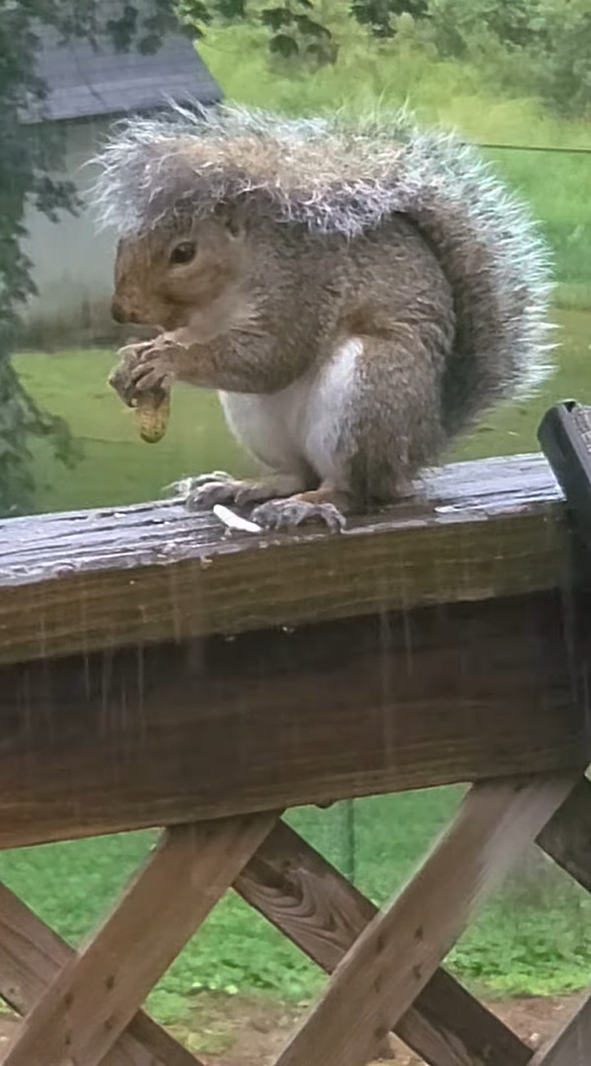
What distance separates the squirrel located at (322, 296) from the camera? 40.1 in.
